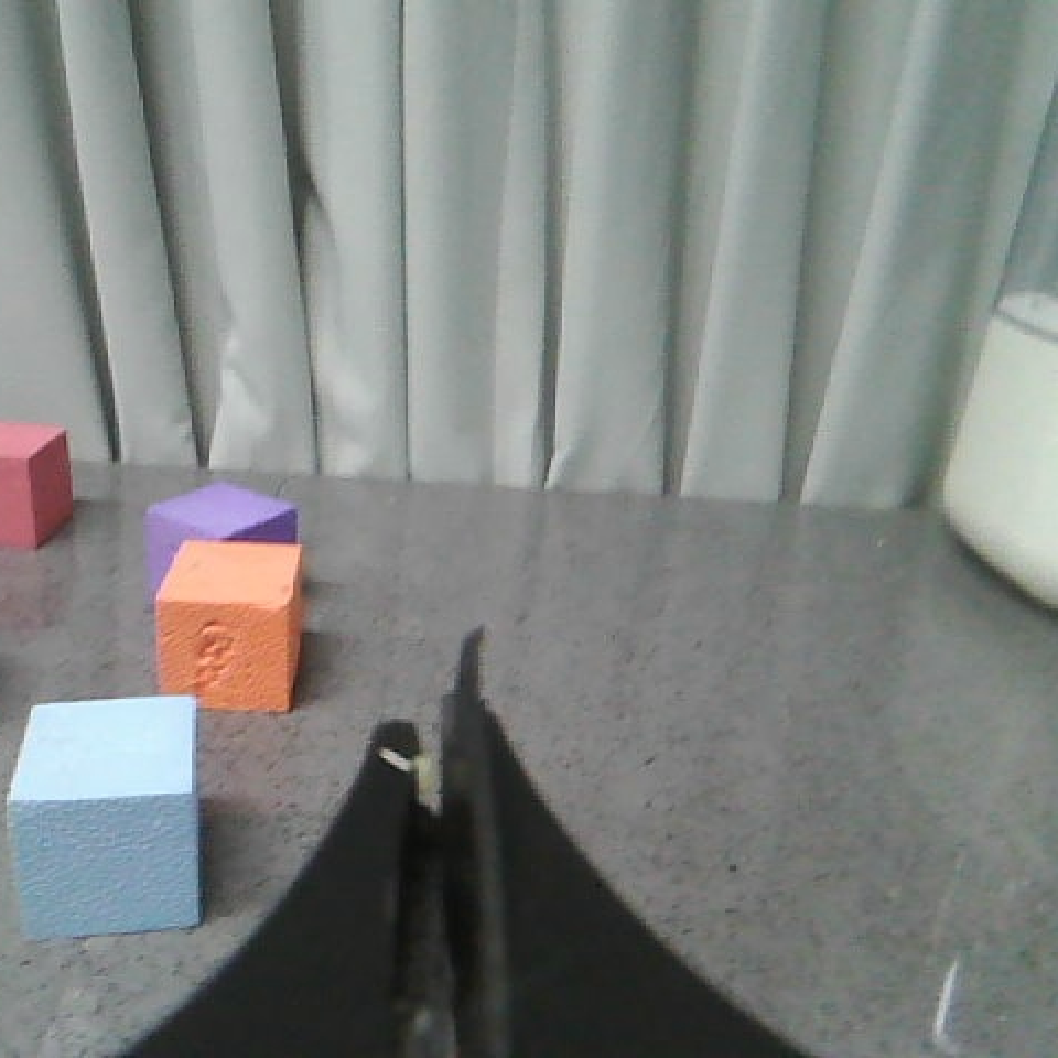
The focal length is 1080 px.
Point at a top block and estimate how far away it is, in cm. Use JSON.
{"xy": [1, 472], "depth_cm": 64.6}
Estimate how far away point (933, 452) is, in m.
0.804
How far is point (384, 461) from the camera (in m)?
0.815
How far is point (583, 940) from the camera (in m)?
0.073
